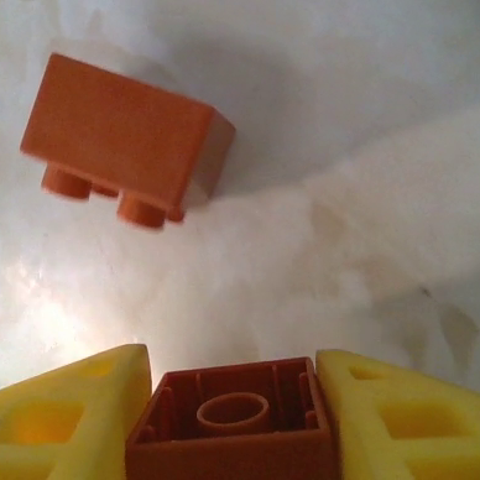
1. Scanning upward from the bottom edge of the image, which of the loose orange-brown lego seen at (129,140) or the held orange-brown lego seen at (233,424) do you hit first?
the held orange-brown lego
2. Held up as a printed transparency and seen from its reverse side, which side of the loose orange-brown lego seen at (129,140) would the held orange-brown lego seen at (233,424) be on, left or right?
left
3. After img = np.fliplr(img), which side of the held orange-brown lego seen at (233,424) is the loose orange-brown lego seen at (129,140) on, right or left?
right
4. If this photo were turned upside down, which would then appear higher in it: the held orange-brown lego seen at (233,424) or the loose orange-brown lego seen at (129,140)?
the held orange-brown lego
